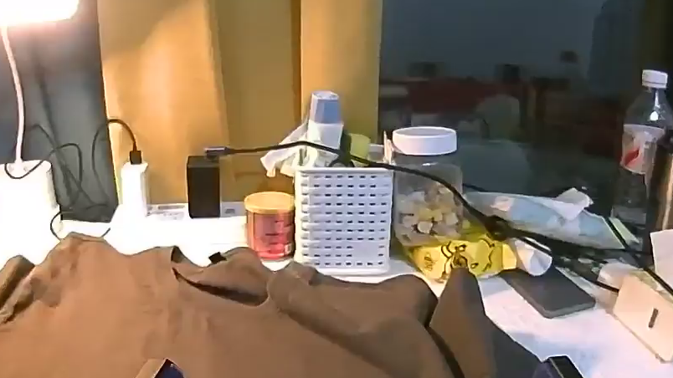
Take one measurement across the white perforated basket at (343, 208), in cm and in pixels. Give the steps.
Actual span ≈ 9.4 cm
Edges: (295, 219), (391, 221)
Span in the image = sqrt((391 - 295)^2 + (221 - 219)^2) = 96 px
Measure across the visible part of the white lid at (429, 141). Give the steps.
Actual span ≈ 6.4 cm
Edges: (392, 141), (457, 141)
Span in the image = 457 - 392 = 65 px
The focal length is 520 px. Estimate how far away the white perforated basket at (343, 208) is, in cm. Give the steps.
Depth = focal length * actual span / span in the image = 520 * 9.4 / 96 = 50.9 cm
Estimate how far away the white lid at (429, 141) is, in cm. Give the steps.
Depth = focal length * actual span / span in the image = 520 * 6.4 / 65 = 51.2 cm
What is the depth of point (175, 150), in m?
0.58
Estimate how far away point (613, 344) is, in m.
0.41
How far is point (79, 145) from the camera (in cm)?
57.6
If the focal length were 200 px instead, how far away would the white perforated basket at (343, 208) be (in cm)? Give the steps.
Depth = focal length * actual span / span in the image = 200 * 9.4 / 96 = 19.6 cm
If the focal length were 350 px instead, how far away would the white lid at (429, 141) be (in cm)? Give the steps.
Depth = focal length * actual span / span in the image = 350 * 6.4 / 65 = 34.5 cm
